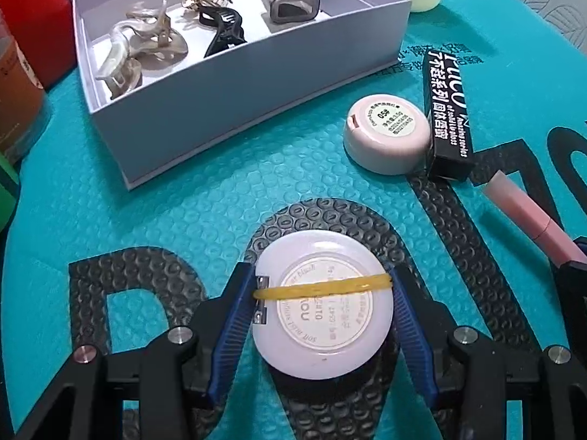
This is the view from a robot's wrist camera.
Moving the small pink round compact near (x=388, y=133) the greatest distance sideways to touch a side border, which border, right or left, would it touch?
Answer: left
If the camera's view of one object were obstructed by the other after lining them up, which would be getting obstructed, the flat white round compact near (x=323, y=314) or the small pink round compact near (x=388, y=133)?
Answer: the small pink round compact
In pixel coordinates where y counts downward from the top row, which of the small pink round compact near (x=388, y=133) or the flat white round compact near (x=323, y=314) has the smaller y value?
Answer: the small pink round compact
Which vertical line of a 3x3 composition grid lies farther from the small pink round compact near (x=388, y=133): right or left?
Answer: left
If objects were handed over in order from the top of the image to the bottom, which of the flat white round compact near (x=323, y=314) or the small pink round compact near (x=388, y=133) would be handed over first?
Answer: the small pink round compact
